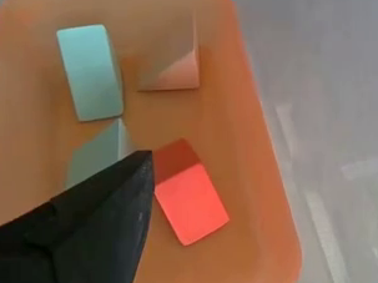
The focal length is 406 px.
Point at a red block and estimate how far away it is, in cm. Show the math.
Pixel: (191, 201)
Edges: (161, 148), (207, 234)
Span in the image = sqrt((207 - 161)**2 + (234 - 148)**2) = 98 px
Actual span ~ 5.6 cm
Distance from the camera = focal length * actual span / span in the image = 406 * 5.6 / 98 = 23.2 cm
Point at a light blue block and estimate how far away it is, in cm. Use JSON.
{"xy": [88, 68], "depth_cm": 24.6}
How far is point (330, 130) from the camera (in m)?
0.255
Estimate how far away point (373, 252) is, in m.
0.220
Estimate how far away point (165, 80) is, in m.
0.255
